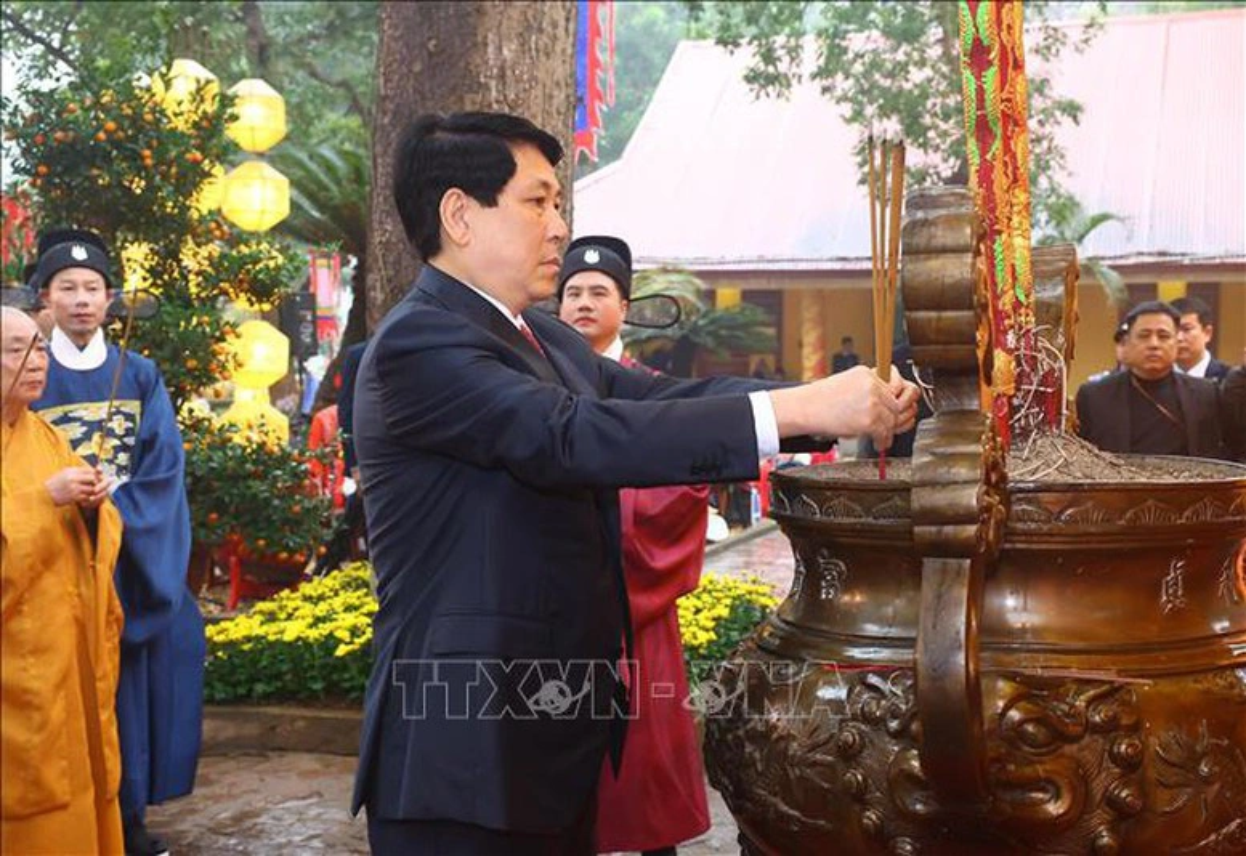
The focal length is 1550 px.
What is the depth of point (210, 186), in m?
6.887
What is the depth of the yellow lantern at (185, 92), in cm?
652.7
